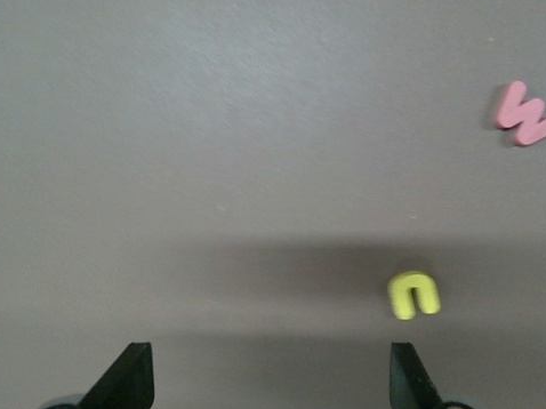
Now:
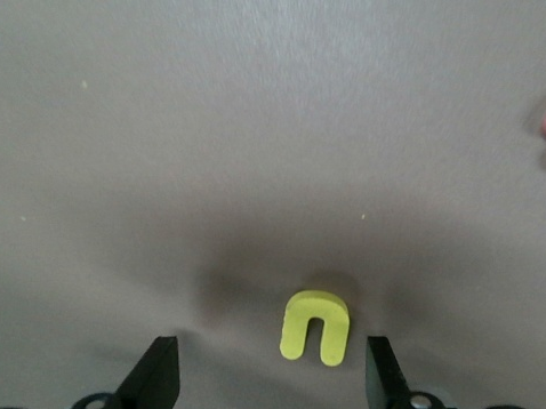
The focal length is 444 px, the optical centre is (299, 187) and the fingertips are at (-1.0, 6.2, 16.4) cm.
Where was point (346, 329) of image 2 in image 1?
[434, 288]
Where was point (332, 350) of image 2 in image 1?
[431, 303]
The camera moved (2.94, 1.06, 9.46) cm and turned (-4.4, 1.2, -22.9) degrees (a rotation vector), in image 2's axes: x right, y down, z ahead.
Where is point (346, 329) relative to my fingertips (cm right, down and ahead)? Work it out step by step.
Match in image 1: (434, 288)
Lens distortion: small
Corrected for the turn = (434, 288) rotated by (4.4, -1.2, 22.9) degrees = (380, 295)
Disparity in x = 380 - 346 = 34 px
Pixels from centre = 380 - 299 = 81 px
Depth = (focal length · move right - pixels from centre · move ahead) / disparity = (444 · 2.94 - 81 · 9.46) / 34 = (1305.36 - 766.26) / 34 = 539.1 / 34 = 15.9 cm
Right of the camera = (x - centre x) · depth / focal length = (346 - 299) · 15.9 / 444 = 1.7 cm
Down from the camera = (y - centre y) · depth / focal length = (329 - 187) · 15.9 / 444 = 5.1 cm
From the fingertips = (right, down, depth) - fingertips = (1.7, 5.1, 15.9) - (-1.0, 6.2, 16.4) = (2.7, -1.1, -0.5) cm
Between the fingers? maybe
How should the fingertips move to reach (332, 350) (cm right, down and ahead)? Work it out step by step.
Match in image 1: (431, 303)
Lens distortion: small
Corrected for the turn = (431, 303) rotated by (4.4, -1.2, 22.9) degrees = (371, 307)
Disparity in y = 307 - 350 = -43 px
Pixels from centre = 307 - 187 = 120 px
Depth = (focal length · move down - pixels from centre · move ahead) / disparity = (444 · 1.06 - 120 · 9.46) / (-43) = (470.64 - 1135.2) / (-43) = -664.56 / (-43) = 15.5 cm
Right of the camera = (x - centre x) · depth / focal length = (332 - 299) · 15.5 / 444 = 1.2 cm
Down from the camera = (y - centre y) · depth / focal length = (350 - 187) · 15.5 / 444 = 5.7 cm
From the fingertips = (right, down, depth) - fingertips = (1.2, 5.7, 15.5) - (-1.0, 6.2, 16.4) = (2.2, -0.5, -0.9) cm
Between the fingers? maybe
